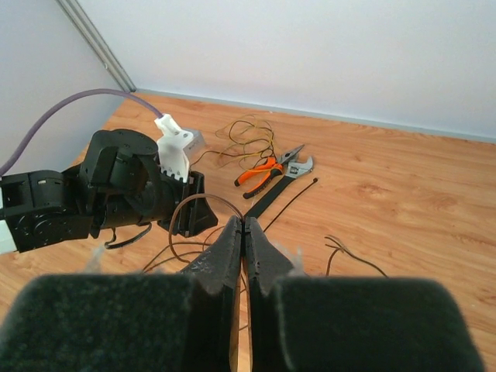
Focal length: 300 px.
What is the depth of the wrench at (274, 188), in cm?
58.3
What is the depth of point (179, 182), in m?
0.416
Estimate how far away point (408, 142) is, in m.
0.577
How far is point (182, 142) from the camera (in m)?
0.400
